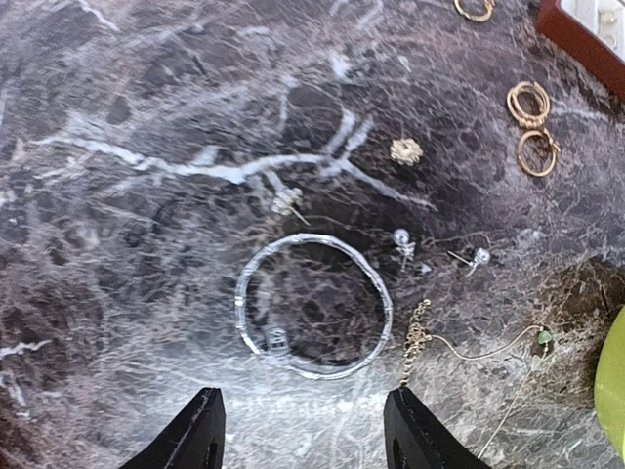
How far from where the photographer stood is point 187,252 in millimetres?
146

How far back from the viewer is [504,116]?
5.32 inches

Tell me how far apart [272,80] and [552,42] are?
0.161 m

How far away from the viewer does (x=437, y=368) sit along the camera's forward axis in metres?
0.137

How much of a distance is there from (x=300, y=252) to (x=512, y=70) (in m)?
0.142

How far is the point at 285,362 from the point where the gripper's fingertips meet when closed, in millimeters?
50

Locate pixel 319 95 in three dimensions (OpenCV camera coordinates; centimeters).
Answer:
(0.7, -6.3, 14.2)

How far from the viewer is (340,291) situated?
0.463ft

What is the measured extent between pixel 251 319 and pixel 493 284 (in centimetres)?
11.1

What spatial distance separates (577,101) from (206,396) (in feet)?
0.721

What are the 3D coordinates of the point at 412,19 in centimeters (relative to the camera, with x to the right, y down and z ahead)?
(5.5, -10.8, 13.8)

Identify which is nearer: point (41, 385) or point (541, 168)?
point (541, 168)

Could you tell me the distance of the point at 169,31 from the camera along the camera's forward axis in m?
0.147

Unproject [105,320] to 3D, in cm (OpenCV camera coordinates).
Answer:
(-10.2, 4.4, 14.9)

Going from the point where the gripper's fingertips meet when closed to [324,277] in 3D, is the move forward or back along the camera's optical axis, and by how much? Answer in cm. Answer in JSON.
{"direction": "forward", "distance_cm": 4.8}

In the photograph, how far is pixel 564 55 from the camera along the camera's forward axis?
131mm

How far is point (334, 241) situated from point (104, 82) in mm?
151

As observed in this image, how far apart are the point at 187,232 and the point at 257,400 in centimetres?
8.5

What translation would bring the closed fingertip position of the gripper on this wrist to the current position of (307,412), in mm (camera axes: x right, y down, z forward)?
(1, 31, 48)

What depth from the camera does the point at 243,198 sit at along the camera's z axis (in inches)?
5.67

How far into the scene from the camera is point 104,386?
150mm

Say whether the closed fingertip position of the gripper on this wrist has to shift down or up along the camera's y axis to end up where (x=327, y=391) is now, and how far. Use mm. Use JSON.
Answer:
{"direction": "down", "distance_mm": 19}

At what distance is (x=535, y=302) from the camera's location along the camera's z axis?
13.4 centimetres
